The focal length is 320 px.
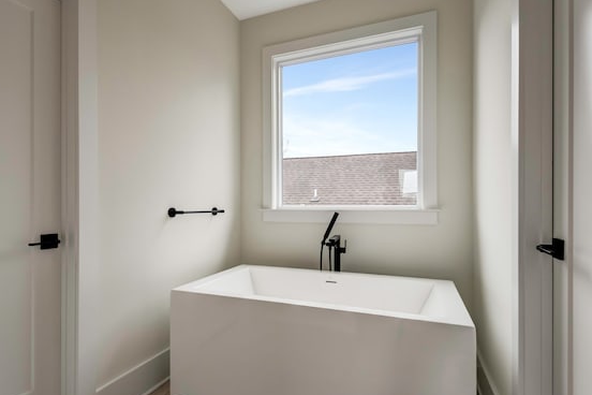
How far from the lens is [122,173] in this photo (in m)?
1.68

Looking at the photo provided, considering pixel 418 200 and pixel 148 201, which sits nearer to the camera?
pixel 148 201

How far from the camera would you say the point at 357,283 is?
2.10m

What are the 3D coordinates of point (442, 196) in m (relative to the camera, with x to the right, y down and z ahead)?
(1.03, 0.00, 2.23)

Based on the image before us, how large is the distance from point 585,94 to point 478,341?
1.70 meters

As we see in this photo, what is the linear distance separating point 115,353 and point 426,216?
82.1 inches

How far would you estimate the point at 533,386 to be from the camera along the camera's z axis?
3.60 feet

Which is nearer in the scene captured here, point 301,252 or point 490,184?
point 490,184

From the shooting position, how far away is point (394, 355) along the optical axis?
1329 mm

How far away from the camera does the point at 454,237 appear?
2.18 metres

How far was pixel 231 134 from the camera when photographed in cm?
268

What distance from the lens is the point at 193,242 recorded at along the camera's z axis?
2213 mm

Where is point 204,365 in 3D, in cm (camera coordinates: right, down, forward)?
(-50, 91, 166)

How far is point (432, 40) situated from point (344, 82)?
68 centimetres

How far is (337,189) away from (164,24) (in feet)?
5.42

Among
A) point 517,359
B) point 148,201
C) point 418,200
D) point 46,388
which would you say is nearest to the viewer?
point 517,359

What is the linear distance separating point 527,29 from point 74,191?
1.93 meters

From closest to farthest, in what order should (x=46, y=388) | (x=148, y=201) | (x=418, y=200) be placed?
(x=46, y=388) < (x=148, y=201) < (x=418, y=200)

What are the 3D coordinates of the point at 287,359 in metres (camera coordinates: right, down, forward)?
(-0.04, 0.78, 1.49)

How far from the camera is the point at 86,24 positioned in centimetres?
149

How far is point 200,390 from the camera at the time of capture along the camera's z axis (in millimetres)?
1663

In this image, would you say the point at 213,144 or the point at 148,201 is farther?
the point at 213,144

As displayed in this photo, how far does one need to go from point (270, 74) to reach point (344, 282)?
183cm
